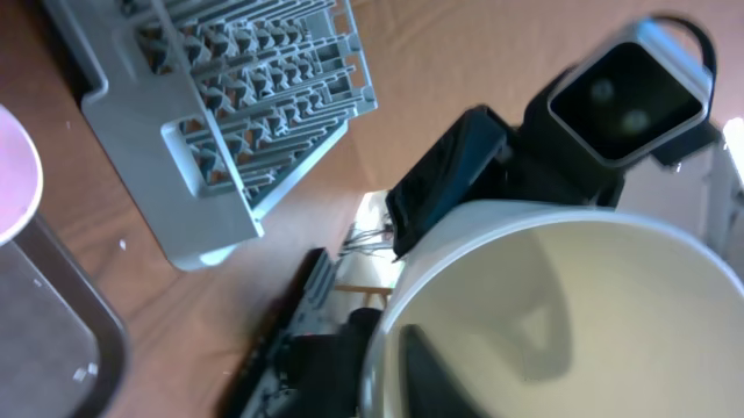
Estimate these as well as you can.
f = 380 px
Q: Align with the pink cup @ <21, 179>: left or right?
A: left
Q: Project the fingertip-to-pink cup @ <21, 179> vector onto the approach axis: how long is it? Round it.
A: approx. 0.09 m
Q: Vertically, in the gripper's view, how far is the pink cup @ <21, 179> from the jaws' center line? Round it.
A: 0.01 m up
